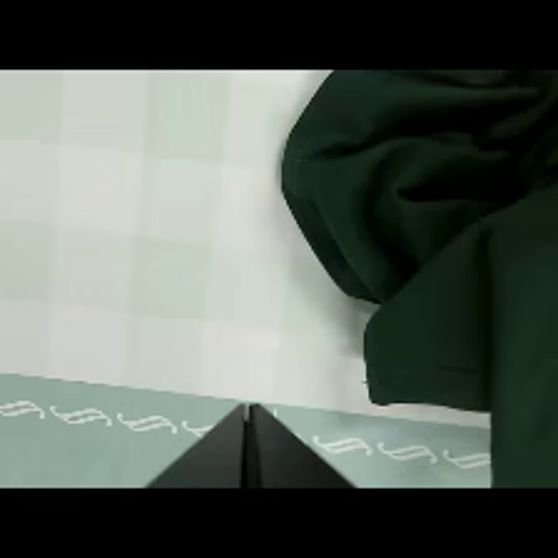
point (267, 389) camera distance: 12.5 inches
point (133, 382) camera distance: 12.5 inches
viewer distance to point (359, 183): 10.9 inches
measured depth of point (444, 424): 12.7 inches
depth of point (173, 399): 12.6 inches
point (245, 272) camera distance: 12.0 inches
point (412, 100) range from camera: 11.0 inches
